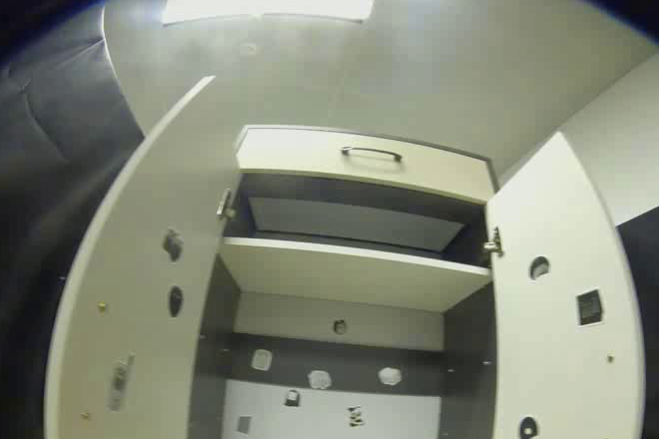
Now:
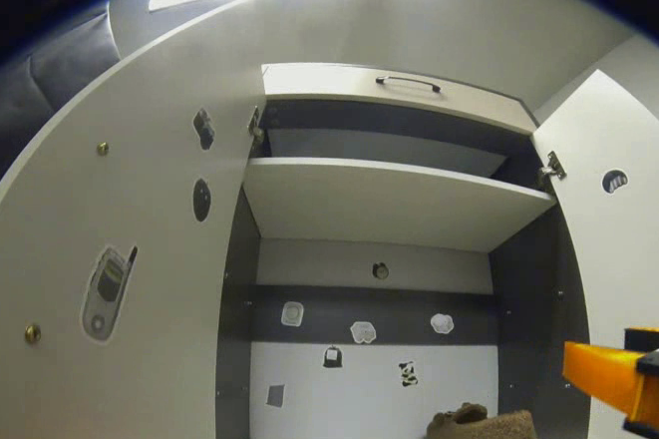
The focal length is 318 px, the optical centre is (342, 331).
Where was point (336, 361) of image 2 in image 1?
[295, 401]
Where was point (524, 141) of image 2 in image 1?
[478, 210]
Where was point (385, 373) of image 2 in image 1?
[336, 414]
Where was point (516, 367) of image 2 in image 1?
[453, 417]
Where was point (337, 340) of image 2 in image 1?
[297, 384]
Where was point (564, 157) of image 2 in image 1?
[505, 235]
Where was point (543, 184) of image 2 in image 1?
[486, 259]
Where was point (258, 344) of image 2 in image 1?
[232, 382]
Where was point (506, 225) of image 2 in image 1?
[454, 294]
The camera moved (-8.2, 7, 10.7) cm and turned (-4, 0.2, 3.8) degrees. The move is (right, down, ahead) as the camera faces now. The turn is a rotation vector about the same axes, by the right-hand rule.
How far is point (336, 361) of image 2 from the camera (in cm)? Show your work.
In image 1: (295, 401)
Lens distortion: too large to triangulate
Estimated depth ≈ 56.3 cm
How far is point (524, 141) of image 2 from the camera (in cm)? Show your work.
In image 1: (478, 210)
Lens distortion: too large to triangulate
Estimated depth ≈ 40.9 cm
